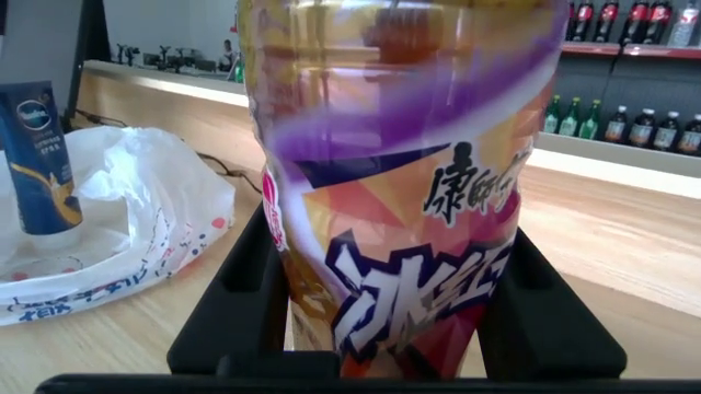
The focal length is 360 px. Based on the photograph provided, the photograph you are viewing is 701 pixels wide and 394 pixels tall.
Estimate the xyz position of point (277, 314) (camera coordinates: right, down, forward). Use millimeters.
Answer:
(-17, 28, 85)

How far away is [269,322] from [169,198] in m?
0.43

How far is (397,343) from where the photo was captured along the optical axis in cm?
8.0

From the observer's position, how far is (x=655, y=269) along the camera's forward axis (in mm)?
417

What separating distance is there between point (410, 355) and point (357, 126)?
5.5 centimetres

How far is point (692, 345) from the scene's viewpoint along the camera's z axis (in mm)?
396

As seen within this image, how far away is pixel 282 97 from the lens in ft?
0.21

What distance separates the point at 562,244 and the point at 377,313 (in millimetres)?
476

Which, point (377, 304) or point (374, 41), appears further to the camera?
point (377, 304)

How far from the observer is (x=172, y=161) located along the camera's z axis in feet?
1.60

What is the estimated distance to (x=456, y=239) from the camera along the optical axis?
7.1 cm

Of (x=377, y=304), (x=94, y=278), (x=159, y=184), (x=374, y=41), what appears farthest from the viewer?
(x=159, y=184)

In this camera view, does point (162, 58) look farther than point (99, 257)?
Yes

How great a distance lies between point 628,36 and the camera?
1.45 meters

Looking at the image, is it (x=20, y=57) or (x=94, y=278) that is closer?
(x=94, y=278)

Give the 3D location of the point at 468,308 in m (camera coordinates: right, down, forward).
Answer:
(0.028, 0.026, 0.083)

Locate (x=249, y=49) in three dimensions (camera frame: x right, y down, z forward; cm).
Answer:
(-1.9, -2.8, 6.7)

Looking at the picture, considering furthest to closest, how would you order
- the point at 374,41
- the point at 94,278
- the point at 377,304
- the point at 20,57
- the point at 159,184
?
the point at 20,57, the point at 159,184, the point at 94,278, the point at 377,304, the point at 374,41

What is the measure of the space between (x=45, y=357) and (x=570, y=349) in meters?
0.42

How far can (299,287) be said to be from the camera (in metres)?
0.08

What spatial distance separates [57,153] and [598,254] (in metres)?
0.67

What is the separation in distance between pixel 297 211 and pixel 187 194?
456 mm

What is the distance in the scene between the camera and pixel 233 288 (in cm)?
8.4
